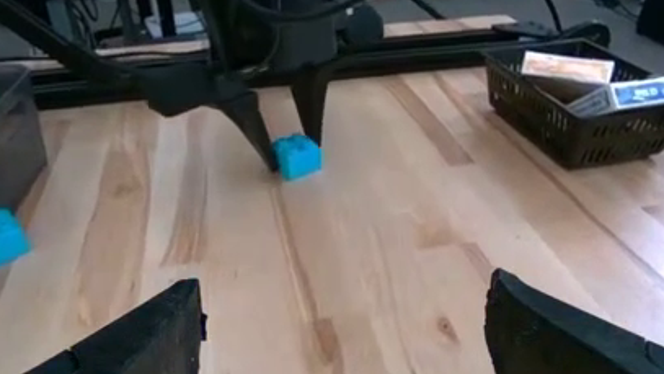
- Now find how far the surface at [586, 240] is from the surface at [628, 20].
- 373.4 cm.
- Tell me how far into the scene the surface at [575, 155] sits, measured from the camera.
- 42.3 cm.
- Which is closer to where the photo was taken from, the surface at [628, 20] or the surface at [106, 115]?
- The surface at [106, 115].
